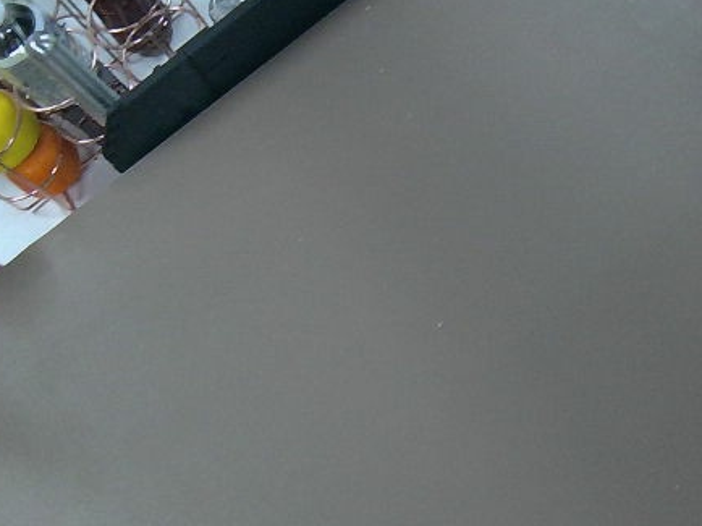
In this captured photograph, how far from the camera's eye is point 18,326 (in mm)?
619

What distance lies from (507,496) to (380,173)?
9.63 inches

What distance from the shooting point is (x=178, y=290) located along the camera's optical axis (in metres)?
0.580

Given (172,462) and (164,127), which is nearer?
(172,462)

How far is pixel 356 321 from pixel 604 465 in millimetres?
189

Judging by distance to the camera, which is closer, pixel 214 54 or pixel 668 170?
pixel 668 170

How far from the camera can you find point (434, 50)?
0.576 meters

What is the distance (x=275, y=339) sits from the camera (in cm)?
53.9

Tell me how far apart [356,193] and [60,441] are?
0.289 meters

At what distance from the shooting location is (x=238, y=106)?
0.623 metres

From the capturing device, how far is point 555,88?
1.747 feet

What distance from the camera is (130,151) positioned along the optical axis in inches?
25.49

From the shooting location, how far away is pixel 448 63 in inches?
22.34

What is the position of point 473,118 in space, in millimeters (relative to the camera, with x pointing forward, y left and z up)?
(546, -88, 104)

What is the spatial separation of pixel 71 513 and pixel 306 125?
0.336m

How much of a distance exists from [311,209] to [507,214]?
0.146 m

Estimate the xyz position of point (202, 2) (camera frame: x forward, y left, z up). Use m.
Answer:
(0.810, 0.153, 0.270)

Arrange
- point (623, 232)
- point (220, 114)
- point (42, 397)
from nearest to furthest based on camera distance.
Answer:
point (623, 232) < point (42, 397) < point (220, 114)

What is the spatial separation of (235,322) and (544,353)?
0.224m

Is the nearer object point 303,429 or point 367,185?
point 303,429

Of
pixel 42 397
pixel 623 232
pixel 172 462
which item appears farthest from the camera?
pixel 42 397

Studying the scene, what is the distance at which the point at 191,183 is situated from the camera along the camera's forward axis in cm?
61.1

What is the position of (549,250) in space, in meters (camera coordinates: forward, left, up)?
(0.494, -0.131, 0.009)
